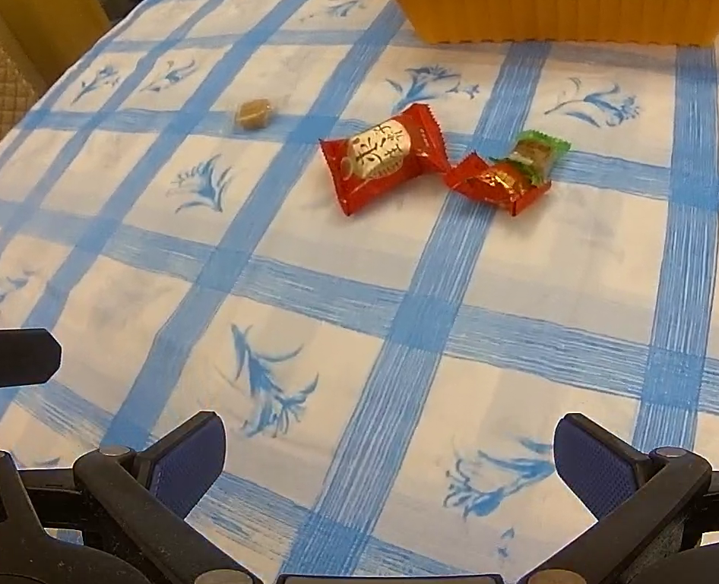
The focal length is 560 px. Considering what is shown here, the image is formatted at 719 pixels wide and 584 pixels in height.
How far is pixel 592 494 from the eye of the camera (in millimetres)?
107

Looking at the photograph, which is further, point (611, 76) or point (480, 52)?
point (480, 52)

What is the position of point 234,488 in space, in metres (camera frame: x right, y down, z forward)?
(-0.057, 0.088, 0.240)

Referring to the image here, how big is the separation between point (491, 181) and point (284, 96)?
19.2cm

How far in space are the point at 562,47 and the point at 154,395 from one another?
341 mm

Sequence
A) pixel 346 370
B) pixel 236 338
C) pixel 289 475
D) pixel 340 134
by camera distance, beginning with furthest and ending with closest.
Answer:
pixel 340 134, pixel 236 338, pixel 346 370, pixel 289 475

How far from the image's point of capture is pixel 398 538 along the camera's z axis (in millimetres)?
211

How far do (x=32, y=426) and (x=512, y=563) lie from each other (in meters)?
0.270

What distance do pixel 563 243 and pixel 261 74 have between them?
0.278 m

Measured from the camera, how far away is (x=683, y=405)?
0.207 metres

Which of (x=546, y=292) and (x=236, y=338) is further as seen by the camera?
(x=236, y=338)

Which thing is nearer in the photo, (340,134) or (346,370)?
(346,370)

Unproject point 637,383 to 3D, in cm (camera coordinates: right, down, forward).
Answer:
(11.7, 3.9, 21.8)

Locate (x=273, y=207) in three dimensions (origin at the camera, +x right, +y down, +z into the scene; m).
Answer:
(-0.051, -0.050, 0.331)

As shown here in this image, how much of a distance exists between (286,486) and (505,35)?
32.3cm

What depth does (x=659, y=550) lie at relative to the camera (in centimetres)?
6.5

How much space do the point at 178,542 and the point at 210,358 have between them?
22.2cm

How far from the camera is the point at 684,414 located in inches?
8.05

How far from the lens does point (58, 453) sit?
0.901ft

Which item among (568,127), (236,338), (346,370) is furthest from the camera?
(568,127)

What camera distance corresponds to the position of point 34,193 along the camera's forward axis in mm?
428

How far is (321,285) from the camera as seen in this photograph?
0.290m

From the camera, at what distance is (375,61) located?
0.391 meters
